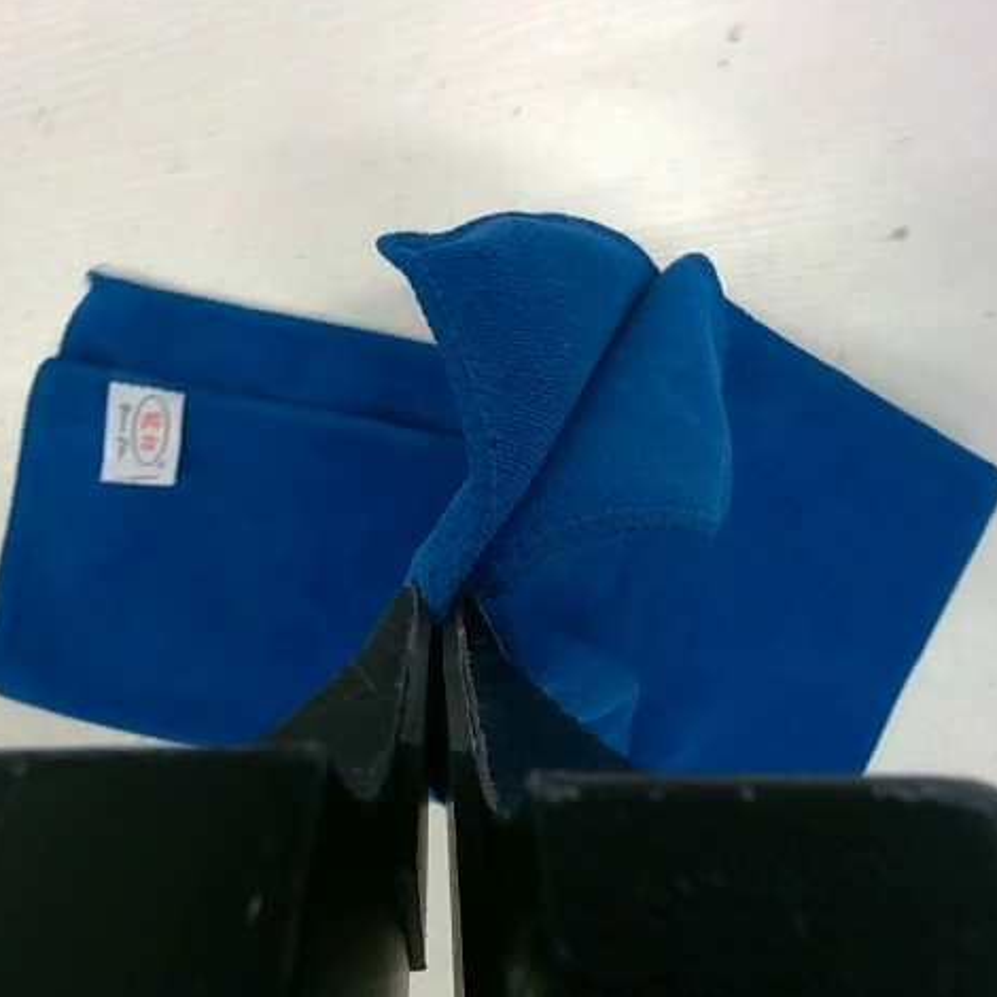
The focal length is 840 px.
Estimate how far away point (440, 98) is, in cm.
27.3
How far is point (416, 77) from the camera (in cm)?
27.2
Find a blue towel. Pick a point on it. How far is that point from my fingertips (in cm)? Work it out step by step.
Where the fingertips would meet: at (437, 610), depth ~ 14.9 cm
Blue towel: at (728, 611), depth ~ 28.8 cm
Forward = object depth - fingertip depth = 28.8 - 14.9 = 13.9 cm
Right of the fingertips ~ 9.9 cm
Down from the fingertips ~ 1.7 cm
Distance = sqrt(forward**2 + right**2 + down**2) = sqrt(13.9**2 + 9.9**2 + 1.7**2) = 17.1 cm
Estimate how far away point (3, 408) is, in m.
0.30
